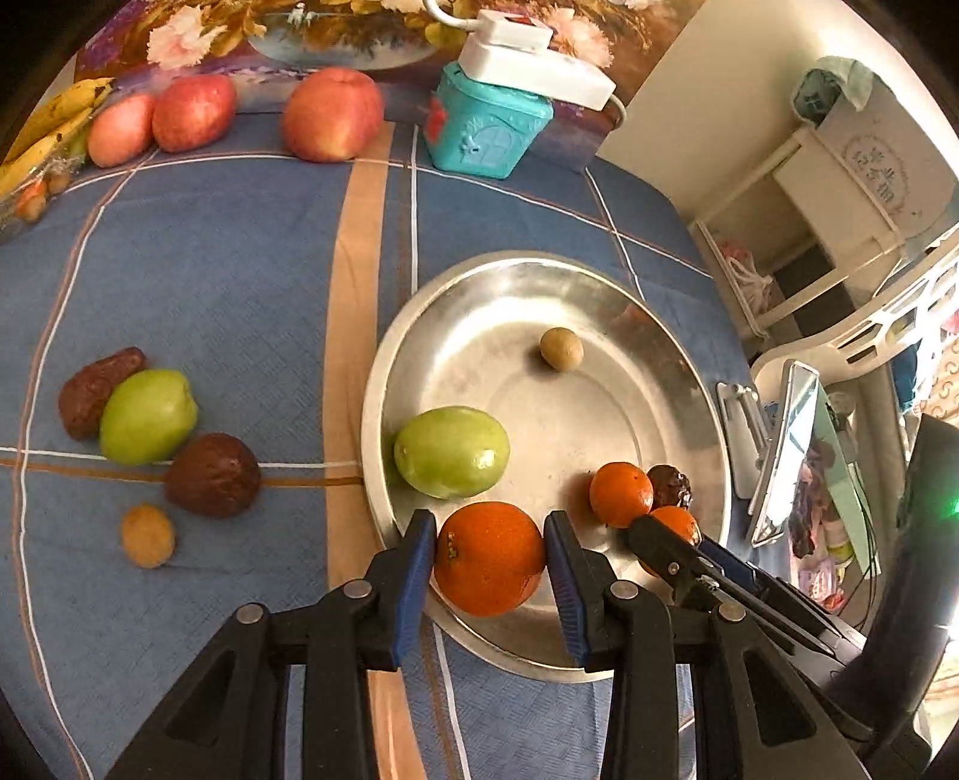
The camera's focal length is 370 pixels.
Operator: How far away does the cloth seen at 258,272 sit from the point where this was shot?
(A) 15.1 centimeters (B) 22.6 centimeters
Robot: (A) 15.1 centimeters
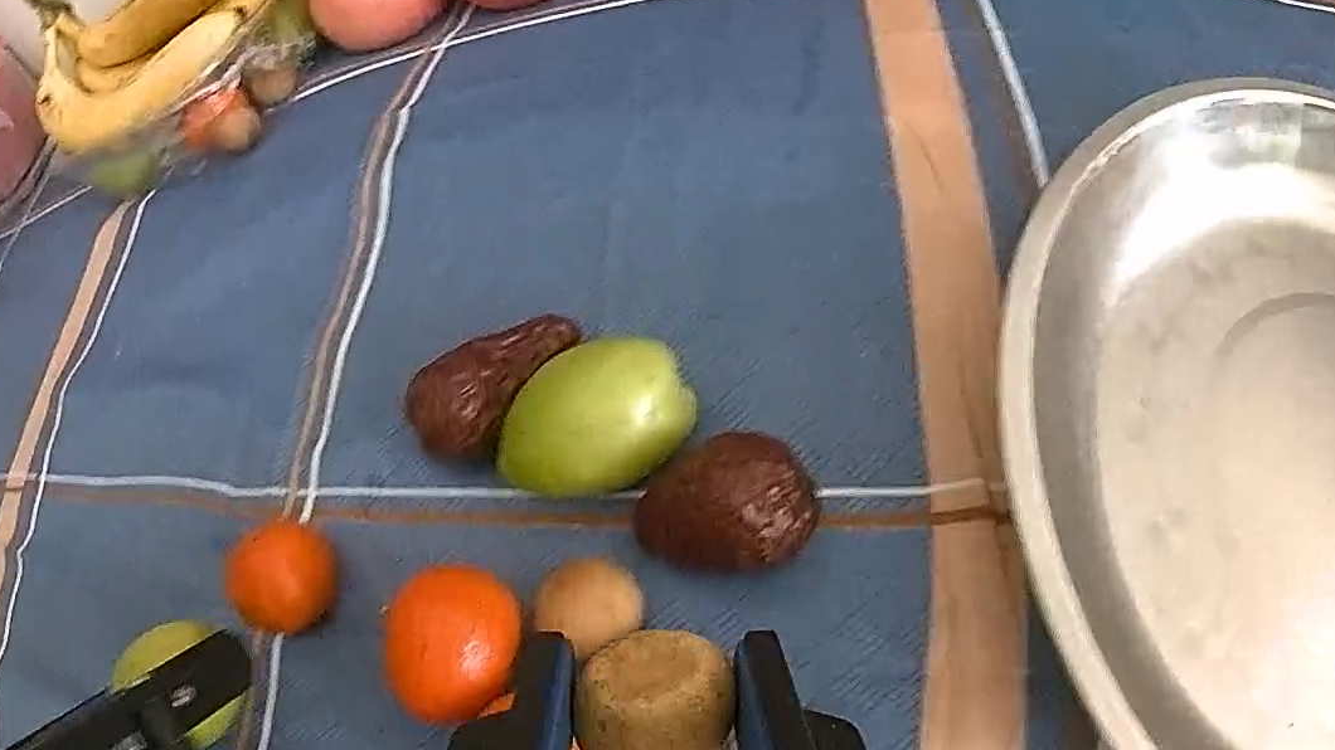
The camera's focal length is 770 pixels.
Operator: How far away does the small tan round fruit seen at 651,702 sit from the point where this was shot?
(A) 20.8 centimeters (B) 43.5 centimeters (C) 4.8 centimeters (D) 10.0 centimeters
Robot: (D) 10.0 centimeters
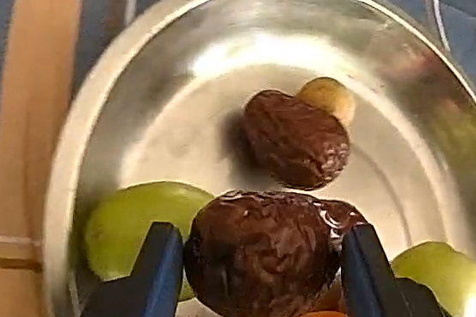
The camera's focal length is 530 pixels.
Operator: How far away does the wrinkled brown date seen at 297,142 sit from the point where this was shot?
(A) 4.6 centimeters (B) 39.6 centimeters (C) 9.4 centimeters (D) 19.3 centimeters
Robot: (D) 19.3 centimeters
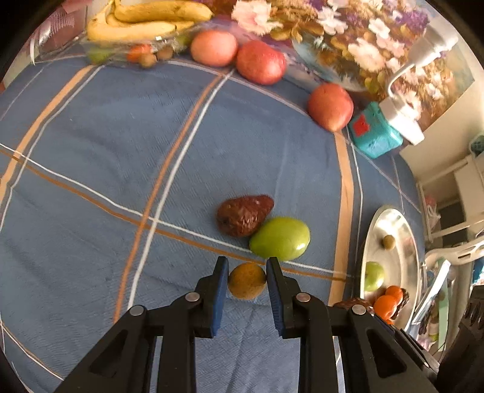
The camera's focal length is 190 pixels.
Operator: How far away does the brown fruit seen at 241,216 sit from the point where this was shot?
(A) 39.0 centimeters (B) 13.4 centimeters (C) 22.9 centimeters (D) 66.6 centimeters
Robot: (B) 13.4 centimeters
